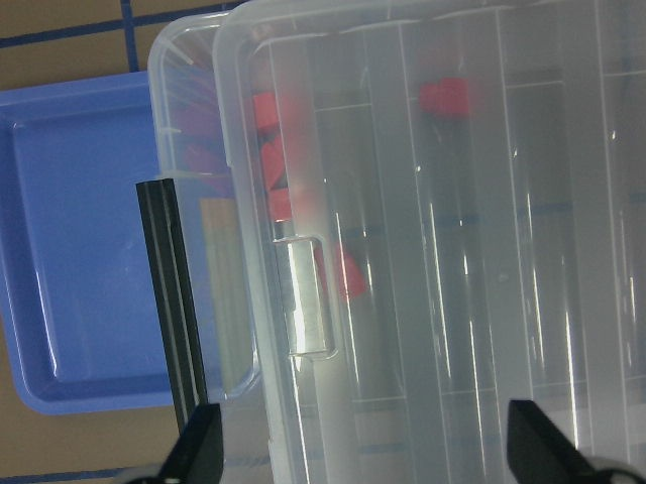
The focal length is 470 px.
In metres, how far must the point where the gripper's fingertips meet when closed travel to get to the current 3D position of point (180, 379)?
0.191

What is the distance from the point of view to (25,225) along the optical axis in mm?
486

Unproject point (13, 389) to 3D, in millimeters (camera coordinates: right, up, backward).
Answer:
(-342, -160, -511)

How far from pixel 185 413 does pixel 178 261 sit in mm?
104

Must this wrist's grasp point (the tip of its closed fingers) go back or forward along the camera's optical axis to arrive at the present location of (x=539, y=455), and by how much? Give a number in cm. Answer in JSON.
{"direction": "back", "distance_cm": 3.7}

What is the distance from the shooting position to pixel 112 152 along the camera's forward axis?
47.7 centimetres

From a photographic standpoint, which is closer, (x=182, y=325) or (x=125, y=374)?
(x=182, y=325)

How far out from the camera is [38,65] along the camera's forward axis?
1.555ft

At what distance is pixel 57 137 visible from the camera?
1.570 feet

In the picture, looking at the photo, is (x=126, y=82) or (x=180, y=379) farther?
(x=126, y=82)

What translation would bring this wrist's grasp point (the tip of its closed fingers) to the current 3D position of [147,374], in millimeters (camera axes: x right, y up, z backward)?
(-202, -82, -339)

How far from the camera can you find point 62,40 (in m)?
0.470

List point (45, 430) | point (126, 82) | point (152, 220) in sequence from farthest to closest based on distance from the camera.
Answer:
point (45, 430) > point (126, 82) > point (152, 220)

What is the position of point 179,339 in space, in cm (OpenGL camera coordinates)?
(-9.7, -6.3, -30.9)

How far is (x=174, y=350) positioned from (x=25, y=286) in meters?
0.273

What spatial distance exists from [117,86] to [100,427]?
0.360 m

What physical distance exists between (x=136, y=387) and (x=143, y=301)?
9.0 cm

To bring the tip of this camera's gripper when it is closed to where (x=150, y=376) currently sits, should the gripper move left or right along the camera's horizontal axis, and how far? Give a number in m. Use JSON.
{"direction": "left", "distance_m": 0.198}

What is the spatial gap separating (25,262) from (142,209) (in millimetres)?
269

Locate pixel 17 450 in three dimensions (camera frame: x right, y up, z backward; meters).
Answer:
(-0.344, -0.231, -0.520)

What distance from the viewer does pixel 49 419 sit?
0.513m

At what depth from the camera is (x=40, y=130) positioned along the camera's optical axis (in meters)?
0.479

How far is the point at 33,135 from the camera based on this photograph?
47.9cm

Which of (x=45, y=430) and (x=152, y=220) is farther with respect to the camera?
(x=45, y=430)

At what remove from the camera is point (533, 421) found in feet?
0.422

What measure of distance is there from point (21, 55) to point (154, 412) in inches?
15.59

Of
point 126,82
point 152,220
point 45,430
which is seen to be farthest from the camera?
point 45,430
